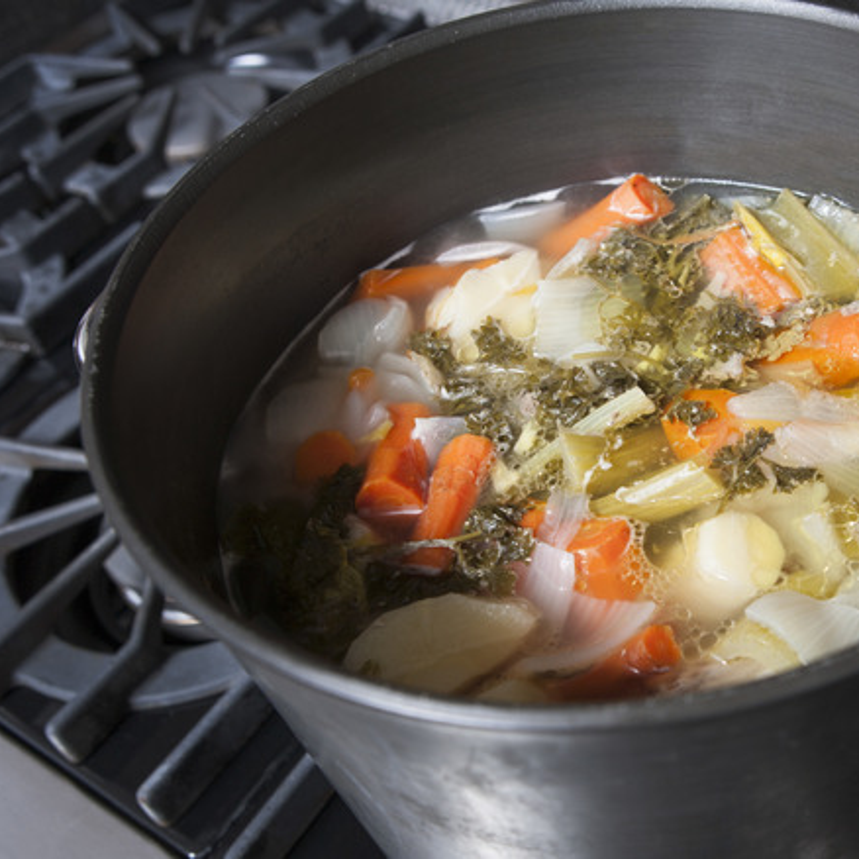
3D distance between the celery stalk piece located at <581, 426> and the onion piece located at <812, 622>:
12.2 cm.
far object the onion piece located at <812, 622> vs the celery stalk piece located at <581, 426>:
The celery stalk piece.
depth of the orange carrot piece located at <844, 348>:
55.0 cm.
